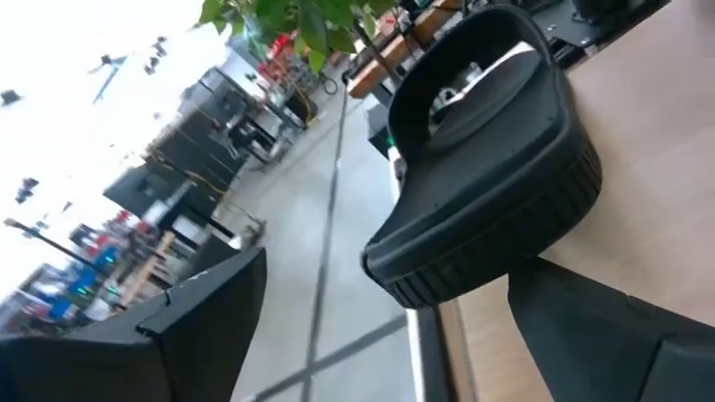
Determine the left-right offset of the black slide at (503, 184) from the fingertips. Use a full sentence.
The arm's lateral step to align the jaws with the black slide at (503, 184) is 2.2 cm right.
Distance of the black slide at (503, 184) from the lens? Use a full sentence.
Along the camera's viewing axis, the black slide at (503, 184) is 8.1 cm out.
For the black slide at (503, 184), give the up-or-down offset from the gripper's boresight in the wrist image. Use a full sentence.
In the wrist view, the vertical jog that puts the tool tip in line with the black slide at (503, 184) is 3.2 cm up.
